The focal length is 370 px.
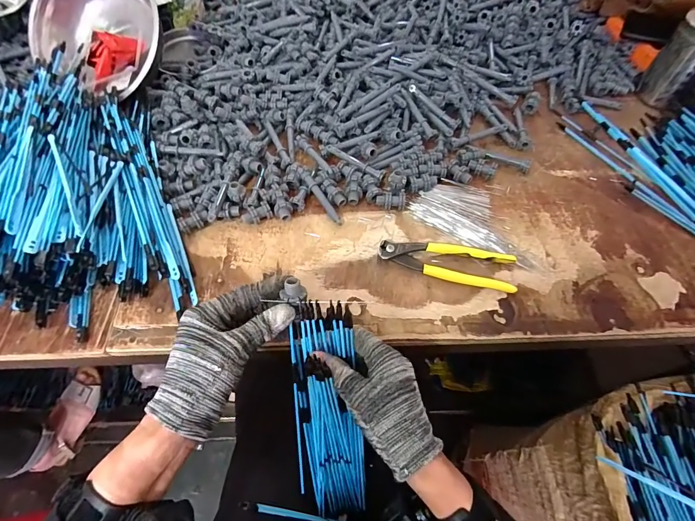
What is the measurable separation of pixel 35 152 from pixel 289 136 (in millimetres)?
310

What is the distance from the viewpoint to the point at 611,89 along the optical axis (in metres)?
0.604

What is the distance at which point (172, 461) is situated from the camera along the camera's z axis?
0.276m

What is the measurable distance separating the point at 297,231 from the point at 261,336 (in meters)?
0.208

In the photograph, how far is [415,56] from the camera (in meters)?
0.620

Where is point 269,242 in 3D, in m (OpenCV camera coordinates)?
(-0.101, -0.023, 0.479)

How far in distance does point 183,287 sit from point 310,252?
0.507 feet

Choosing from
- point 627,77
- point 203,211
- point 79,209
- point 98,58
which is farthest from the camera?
point 627,77

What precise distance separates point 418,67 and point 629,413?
57.1 cm

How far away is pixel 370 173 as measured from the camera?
1.701ft

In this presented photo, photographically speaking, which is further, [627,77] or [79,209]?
[627,77]

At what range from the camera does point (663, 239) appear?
47.3 centimetres

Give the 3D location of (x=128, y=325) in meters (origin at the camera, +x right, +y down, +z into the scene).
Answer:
(-0.249, 0.074, 0.421)

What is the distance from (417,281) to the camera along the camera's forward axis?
450 mm

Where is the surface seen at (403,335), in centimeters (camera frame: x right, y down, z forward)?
(6.3, 8.5, 41.7)

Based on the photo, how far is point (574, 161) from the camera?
550mm

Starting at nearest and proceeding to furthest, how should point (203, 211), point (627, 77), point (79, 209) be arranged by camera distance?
point (79, 209), point (203, 211), point (627, 77)

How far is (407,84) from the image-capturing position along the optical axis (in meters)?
0.589

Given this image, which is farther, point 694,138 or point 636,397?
point 694,138

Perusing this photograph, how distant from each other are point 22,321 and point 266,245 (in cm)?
28.9

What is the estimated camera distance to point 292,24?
66.4 centimetres

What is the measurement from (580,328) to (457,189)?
0.231 m

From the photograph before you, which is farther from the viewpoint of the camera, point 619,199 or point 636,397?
point 619,199
